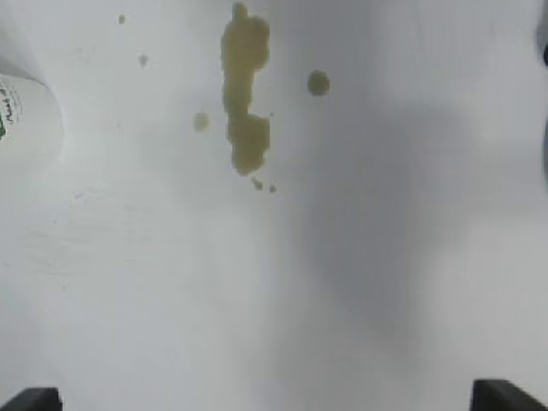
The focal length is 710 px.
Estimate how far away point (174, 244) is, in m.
0.41
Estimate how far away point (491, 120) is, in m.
0.30
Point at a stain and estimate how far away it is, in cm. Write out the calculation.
Position in the image: (245, 35)
Endpoints: (245, 7), (245, 174)
Span in pixels = 174 - 7 = 167 px
True span ≈ 8.4 cm
Distance = focal length * true span / span in pixels = 710 * 8.4 / 167 = 35.7 cm
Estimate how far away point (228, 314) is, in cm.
39.3
